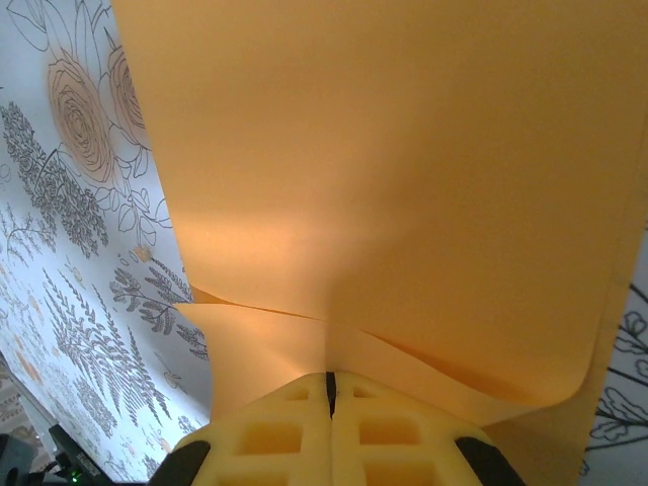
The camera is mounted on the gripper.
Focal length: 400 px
Which of pixel (x=267, y=291) or pixel (x=67, y=410) is the shorter distance from the camera? Answer in a sentence.
Answer: The closer one is pixel (x=267, y=291).
What is the distance between the camera and pixel (x=63, y=20)? Roughly is fine. Answer in a sentence.
Answer: It's 11 cm away.
Tell which is farther away: pixel (x=47, y=438) or pixel (x=311, y=29). Tell me briefly.
Answer: Probably pixel (x=47, y=438).
